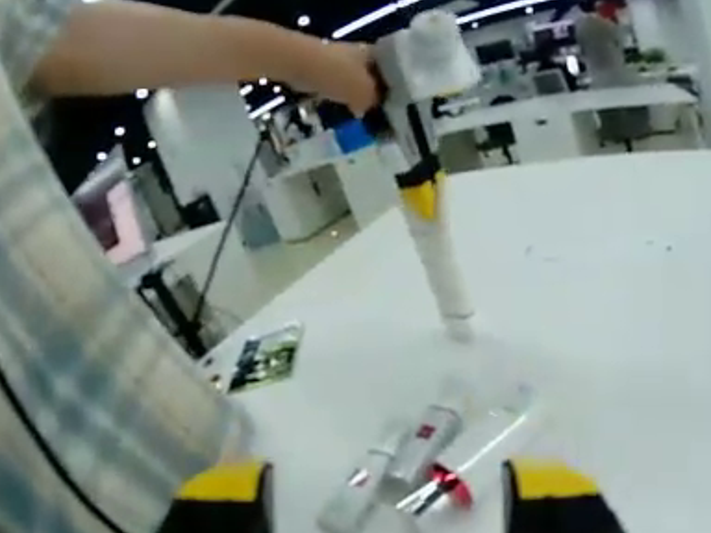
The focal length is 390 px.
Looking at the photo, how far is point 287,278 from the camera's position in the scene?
10.255ft

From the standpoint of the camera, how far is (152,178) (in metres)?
5.120

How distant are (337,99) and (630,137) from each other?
10.655ft

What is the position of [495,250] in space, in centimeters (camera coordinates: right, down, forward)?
(22.9, -2.8, 61.0)

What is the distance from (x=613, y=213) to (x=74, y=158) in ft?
20.381

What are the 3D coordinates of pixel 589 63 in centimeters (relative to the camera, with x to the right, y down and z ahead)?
(213.2, -197.2, 279.4)

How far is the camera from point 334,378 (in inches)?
18.33

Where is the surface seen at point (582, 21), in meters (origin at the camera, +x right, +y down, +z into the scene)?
(2.113, -2.461, 2.732)

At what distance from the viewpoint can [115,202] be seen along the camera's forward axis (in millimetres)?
683

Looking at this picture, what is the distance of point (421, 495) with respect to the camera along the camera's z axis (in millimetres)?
240

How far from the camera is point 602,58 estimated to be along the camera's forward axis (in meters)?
2.665

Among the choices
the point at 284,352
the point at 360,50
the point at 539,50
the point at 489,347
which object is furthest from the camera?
the point at 539,50

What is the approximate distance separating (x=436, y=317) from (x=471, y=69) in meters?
0.322

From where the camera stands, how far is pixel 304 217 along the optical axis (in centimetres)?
393.7

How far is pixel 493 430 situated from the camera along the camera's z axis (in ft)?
0.846

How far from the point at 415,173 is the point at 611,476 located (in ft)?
1.001

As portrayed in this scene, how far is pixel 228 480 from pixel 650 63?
211.04 inches

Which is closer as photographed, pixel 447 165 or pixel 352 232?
pixel 447 165

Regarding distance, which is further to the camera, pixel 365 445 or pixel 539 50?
pixel 539 50

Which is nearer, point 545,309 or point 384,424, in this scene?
point 384,424

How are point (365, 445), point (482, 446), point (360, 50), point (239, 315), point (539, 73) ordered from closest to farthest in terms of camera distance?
point (482, 446), point (360, 50), point (365, 445), point (239, 315), point (539, 73)

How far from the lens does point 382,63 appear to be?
0.295 m

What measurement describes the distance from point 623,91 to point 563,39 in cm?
213.3
